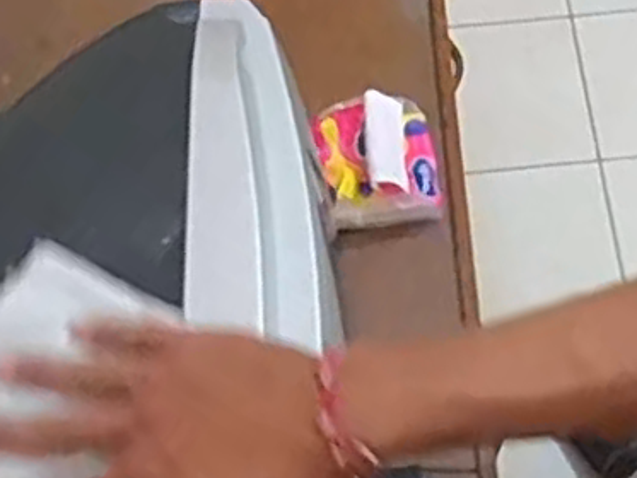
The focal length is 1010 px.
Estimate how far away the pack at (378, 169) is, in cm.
89.3
